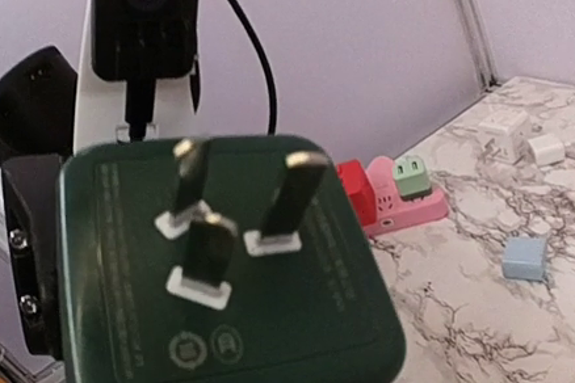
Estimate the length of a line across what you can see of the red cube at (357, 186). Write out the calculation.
Actual size ≈ 7.9 cm
Edges: (346, 162), (373, 220)
Size in the image = √((373 − 346)² + (220 − 162)²) = 64 px
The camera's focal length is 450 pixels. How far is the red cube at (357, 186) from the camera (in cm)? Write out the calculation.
Distance = focal length × actual size ÷ size in the image = 450 × 7.9 ÷ 64 = 55.5 cm
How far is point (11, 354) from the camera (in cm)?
65.3
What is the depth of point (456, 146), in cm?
63.3
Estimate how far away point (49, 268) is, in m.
0.13
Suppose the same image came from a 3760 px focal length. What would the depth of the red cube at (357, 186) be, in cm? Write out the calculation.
Distance = focal length × actual size ÷ size in the image = 3760 × 7.9 ÷ 64 = 464.1 cm
